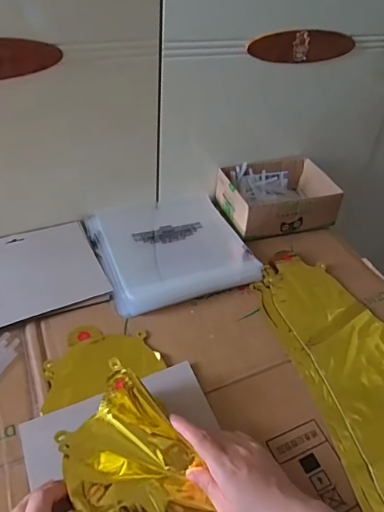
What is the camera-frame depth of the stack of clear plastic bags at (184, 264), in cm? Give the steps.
Opposite edges: (115, 306), (262, 264)
Physical span across the view ≈ 23.8 cm
Span in the image = √((262 - 115)² + (306 - 264)²) = 153 px
Focal length ≈ 440 px
Distance = focal length · physical span / span in the image = 440 · 23.8 / 153 = 68.4 cm
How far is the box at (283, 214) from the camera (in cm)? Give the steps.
Opposite edges: (220, 207), (340, 187)
Physical span across the view ≈ 21.2 cm
Span in the image = √((340 - 220)² + (207 - 187)²) = 122 px
Distance = focal length · physical span / span in the image = 440 · 21.2 / 122 = 76.5 cm
